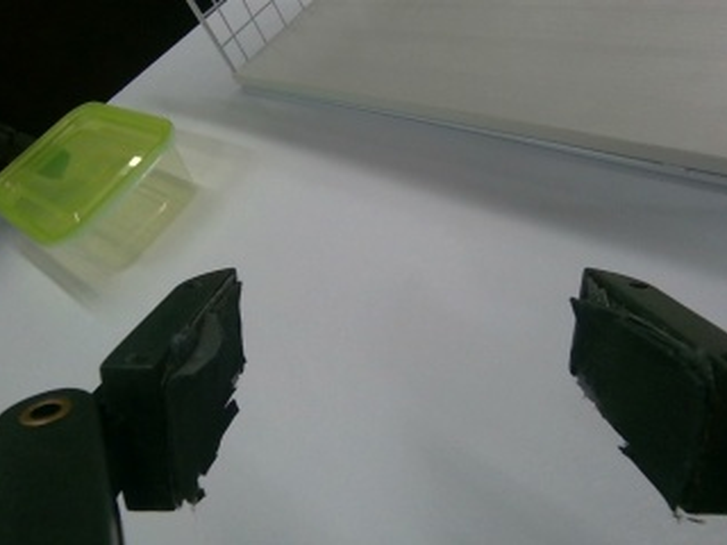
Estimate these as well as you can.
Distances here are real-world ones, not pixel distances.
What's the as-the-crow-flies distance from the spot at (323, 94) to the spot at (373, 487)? 26.4cm
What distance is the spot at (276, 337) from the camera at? 24.8cm
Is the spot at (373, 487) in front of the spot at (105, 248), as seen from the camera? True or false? true
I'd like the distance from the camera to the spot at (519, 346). 20.0cm
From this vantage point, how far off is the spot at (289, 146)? 34.3cm
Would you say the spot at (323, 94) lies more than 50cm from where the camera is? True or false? false
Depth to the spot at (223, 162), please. 36.1cm
